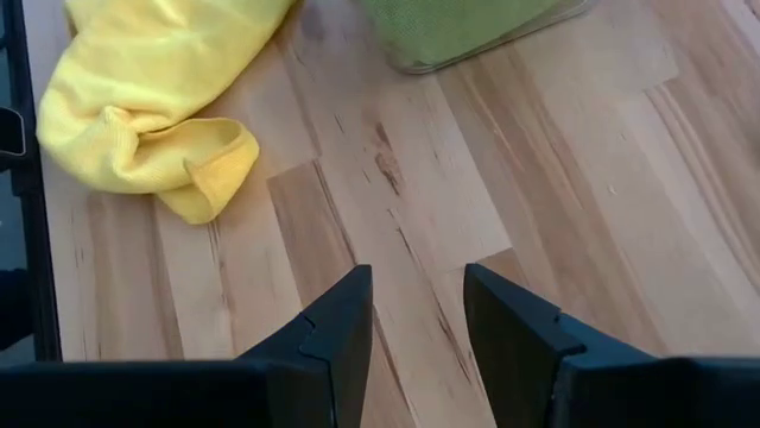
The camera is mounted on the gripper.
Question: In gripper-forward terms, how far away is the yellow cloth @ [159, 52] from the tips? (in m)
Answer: That'd be 0.200 m.

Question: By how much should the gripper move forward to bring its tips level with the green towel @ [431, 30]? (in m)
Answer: Around 0.138 m forward.

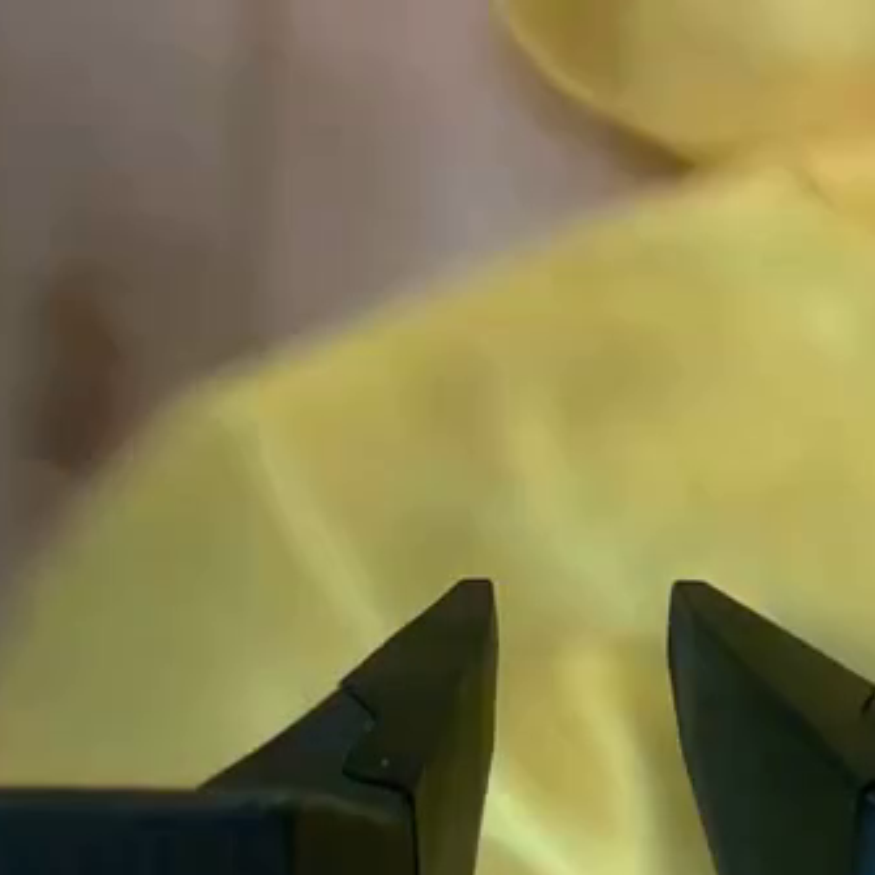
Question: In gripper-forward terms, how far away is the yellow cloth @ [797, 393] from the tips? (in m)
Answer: That'd be 0.023 m.

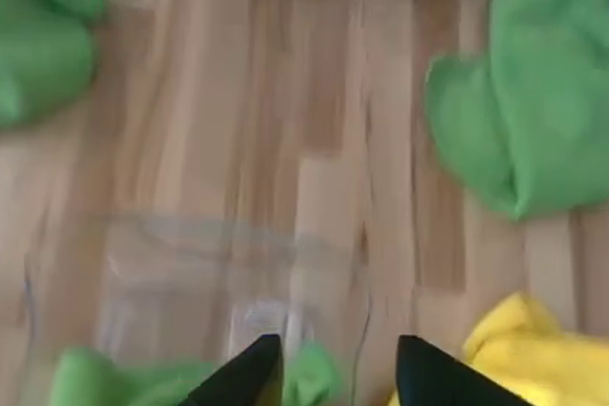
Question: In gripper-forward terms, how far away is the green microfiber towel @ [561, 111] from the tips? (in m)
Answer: That'd be 0.305 m.

